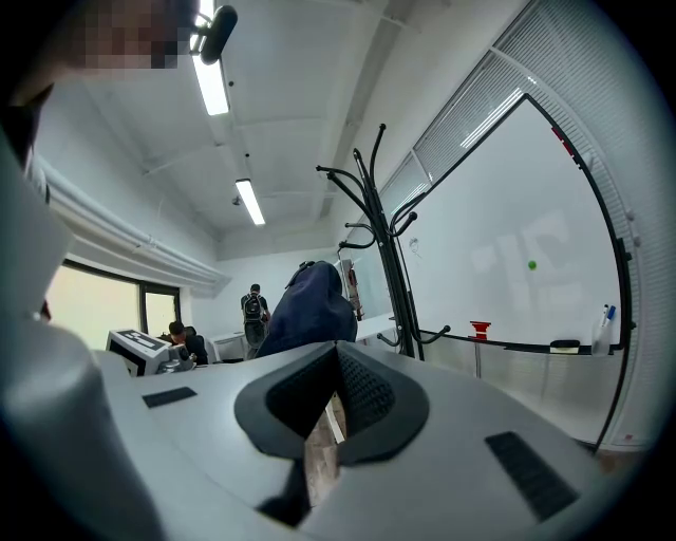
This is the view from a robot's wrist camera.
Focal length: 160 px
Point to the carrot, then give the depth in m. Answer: carrot not found
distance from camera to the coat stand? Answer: approximately 0.44 meters
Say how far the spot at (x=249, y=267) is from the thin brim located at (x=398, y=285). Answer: can't see any thin brim
